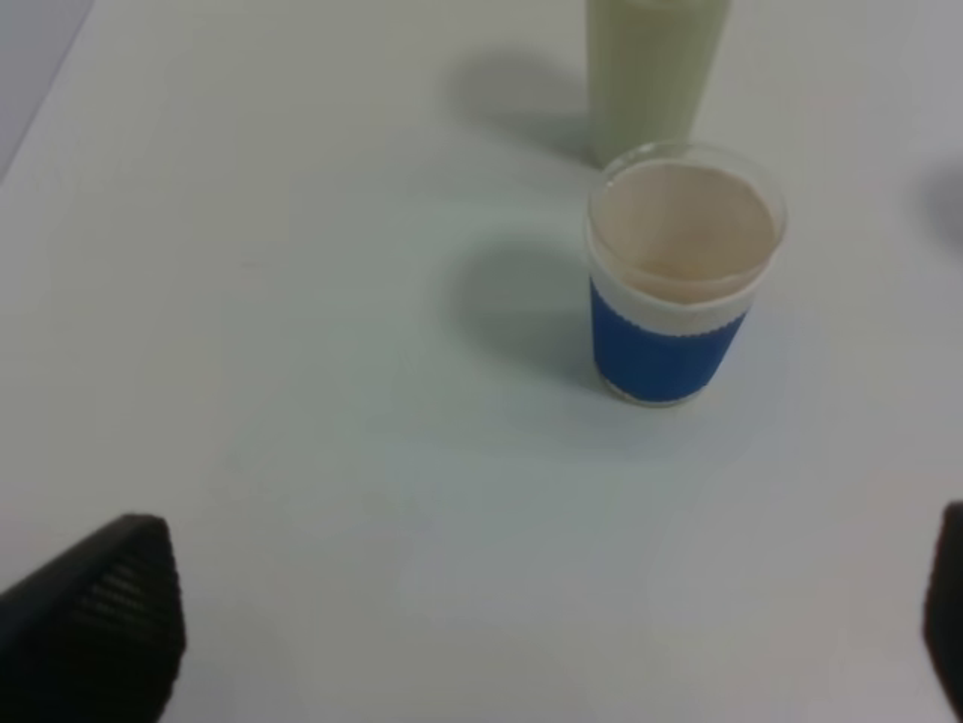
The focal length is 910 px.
Prompt: how wide the blue-sleeved cup at (686, 217) is?
Response: The breadth of the blue-sleeved cup at (686, 217) is about 0.068 metres.

Prompt: From this vantage point, how far off is the bottle at (650, 45)?
Response: The camera depth at the bottle at (650, 45) is 0.410 metres.

Prompt: So how long's the blue-sleeved cup at (686, 217)?
Response: The estimated length of the blue-sleeved cup at (686, 217) is 0.111 metres.

